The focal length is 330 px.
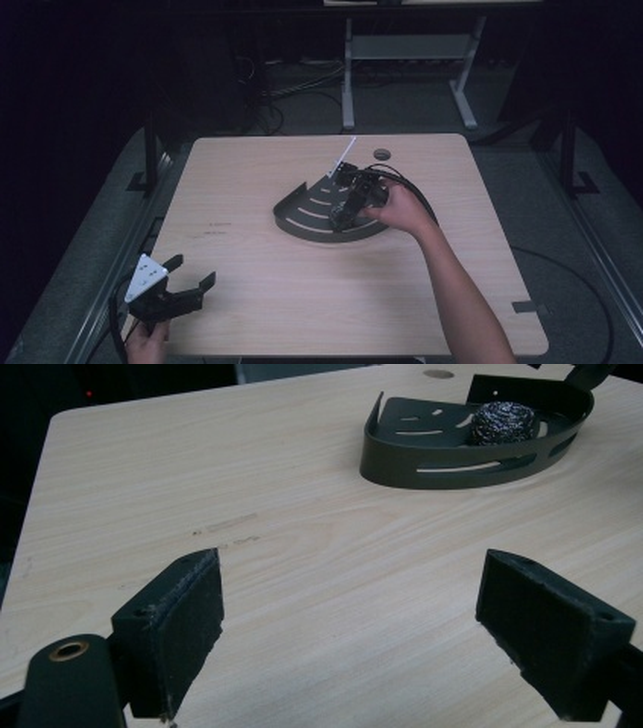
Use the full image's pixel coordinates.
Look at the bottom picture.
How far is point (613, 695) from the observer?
67 millimetres

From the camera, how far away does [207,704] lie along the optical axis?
161 mm

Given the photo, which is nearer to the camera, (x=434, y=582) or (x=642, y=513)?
(x=434, y=582)

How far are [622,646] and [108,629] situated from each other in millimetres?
224

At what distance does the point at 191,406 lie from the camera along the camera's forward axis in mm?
425

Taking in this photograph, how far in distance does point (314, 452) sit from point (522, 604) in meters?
0.29

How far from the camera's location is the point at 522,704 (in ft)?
0.53

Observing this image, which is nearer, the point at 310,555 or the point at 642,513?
the point at 310,555

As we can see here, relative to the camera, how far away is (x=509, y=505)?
10.89 inches

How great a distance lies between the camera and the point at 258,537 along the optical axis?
24.8 cm

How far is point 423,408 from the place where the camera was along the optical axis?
42.0cm

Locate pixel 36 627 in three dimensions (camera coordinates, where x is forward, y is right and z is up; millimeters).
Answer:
(191, -167, -48)

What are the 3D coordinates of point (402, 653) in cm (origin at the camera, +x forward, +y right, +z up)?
(18.1, 4.6, -5.9)

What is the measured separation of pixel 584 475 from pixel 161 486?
15.60 inches

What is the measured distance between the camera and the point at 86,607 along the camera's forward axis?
20.2 cm

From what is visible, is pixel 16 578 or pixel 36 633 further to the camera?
pixel 16 578

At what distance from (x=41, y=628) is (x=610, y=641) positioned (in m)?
0.26

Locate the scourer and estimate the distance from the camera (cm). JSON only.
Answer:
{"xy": [504, 423], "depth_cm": 31.5}
